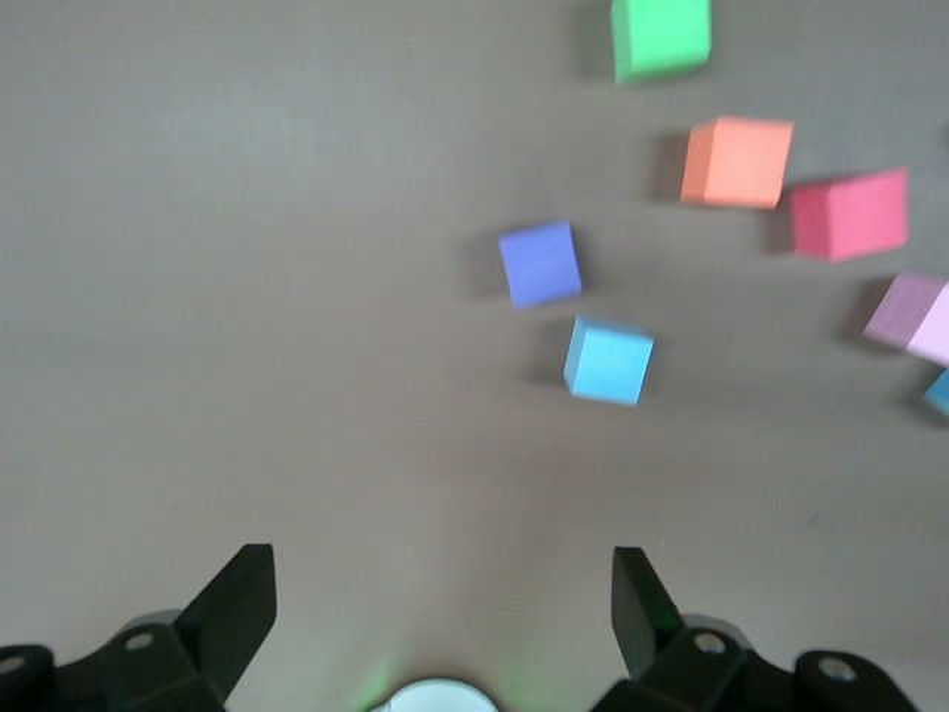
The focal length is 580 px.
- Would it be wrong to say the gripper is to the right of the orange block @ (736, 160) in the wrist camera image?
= yes
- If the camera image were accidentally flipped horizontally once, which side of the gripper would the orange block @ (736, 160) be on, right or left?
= left
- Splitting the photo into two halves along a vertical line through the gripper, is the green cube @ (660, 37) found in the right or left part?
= right
